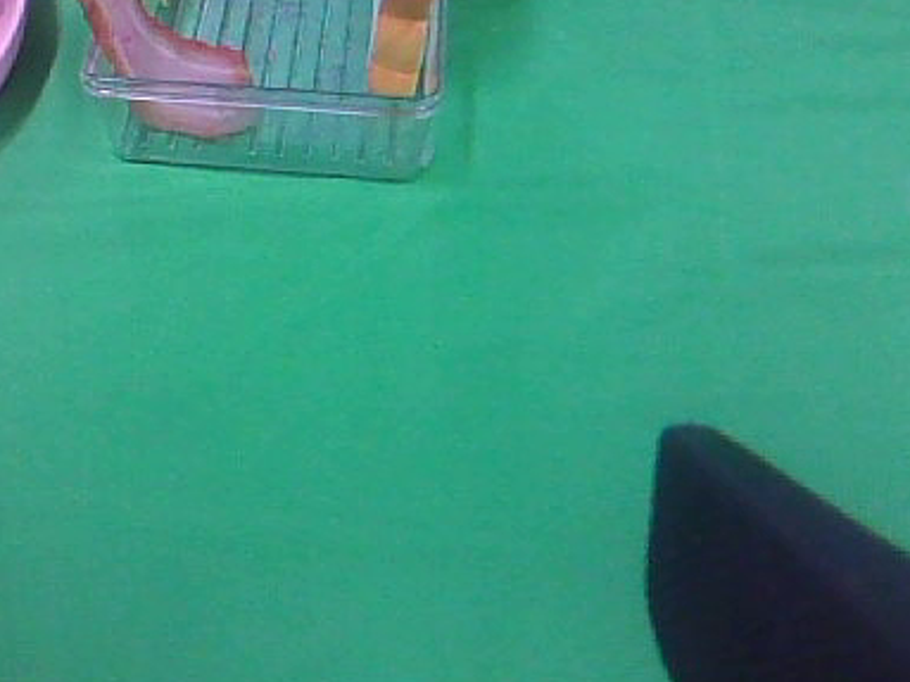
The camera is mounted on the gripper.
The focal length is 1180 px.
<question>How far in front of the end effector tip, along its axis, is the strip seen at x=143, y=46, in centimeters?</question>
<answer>34.8</answer>
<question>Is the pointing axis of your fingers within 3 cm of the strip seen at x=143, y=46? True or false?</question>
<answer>False</answer>
